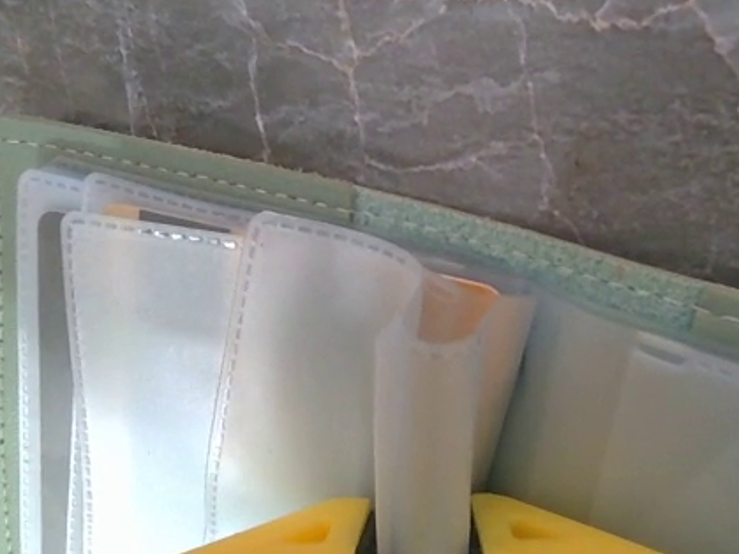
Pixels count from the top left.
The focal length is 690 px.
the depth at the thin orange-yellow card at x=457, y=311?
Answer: 8.0 centimetres
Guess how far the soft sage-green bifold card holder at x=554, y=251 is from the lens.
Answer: 8.0 centimetres
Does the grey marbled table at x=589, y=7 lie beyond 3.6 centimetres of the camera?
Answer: yes
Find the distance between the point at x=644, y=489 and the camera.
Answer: 7.8 centimetres
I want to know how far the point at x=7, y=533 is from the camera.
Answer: 12.8 centimetres
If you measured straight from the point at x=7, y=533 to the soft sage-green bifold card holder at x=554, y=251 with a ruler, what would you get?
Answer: 11.1 centimetres
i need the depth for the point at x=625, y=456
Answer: 7.9 centimetres
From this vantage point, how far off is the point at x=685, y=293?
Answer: 7.4 centimetres
